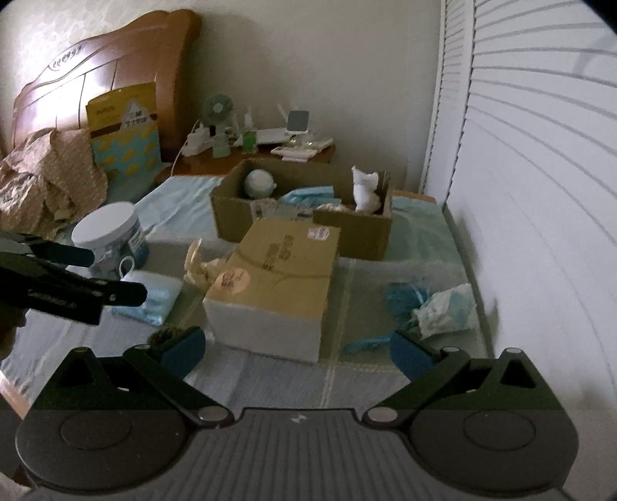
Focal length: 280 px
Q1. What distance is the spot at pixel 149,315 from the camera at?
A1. Around 0.260 m

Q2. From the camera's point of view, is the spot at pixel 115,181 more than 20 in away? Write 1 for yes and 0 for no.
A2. 1

